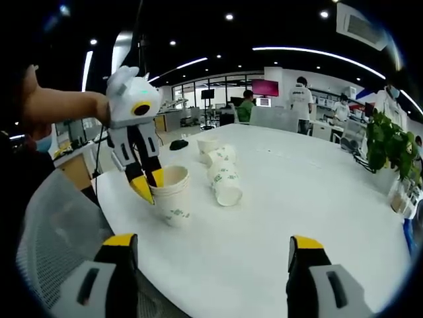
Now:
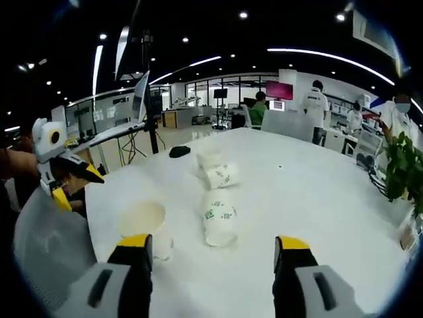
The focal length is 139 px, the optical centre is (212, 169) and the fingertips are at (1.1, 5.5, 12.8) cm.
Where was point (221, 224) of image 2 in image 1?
[228, 182]
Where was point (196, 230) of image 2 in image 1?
[206, 198]
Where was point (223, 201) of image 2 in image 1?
[227, 168]
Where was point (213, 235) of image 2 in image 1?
[223, 193]
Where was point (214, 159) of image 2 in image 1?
[213, 144]
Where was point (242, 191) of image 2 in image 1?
[241, 170]
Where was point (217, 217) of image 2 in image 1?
[224, 178]
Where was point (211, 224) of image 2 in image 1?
[220, 185]
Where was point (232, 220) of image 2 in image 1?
[237, 180]
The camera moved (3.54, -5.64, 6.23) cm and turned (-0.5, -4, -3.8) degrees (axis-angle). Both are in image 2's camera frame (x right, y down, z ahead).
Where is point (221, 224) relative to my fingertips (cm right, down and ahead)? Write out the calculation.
In image 1: (228, 182)
Lens distortion: small
With the camera's turn undone = (228, 182) rotated by (0.5, 4, 3.8) degrees = (237, 182)
Shift in y = 182 - 224 = -42 px
Pixels from centre = 182 - 169 = 13 px
Depth = (focal length × move down - pixels from centre × move ahead) / shift = (139 × (-5.64) - 13 × 6.23) / (-42) = (-783.96 - 80.99) / (-42) = -864.95 / (-42) = 20.6 cm
Right of the camera ≈ 1.4 cm
Down from the camera ≈ 8.6 cm
From the fingertips = (right, down, depth) - fingertips = (1.4, 8.6, 20.6) - (1.1, 5.5, 12.8) = (0.3, 3.1, 7.8) cm
Between the fingers? no
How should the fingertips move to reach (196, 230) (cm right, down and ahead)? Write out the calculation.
In image 1: (206, 198)
Lens distortion: too large to triangulate
Depth ≈ 25.1 cm
Right of the camera ≈ -3.1 cm
Down from the camera ≈ 11.9 cm
From the fingertips = (right, down, depth) - fingertips = (-3.1, 11.9, 25.1) - (1.1, 5.5, 12.8) = (-4.2, 6.4, 12.3) cm
Between the fingers? no
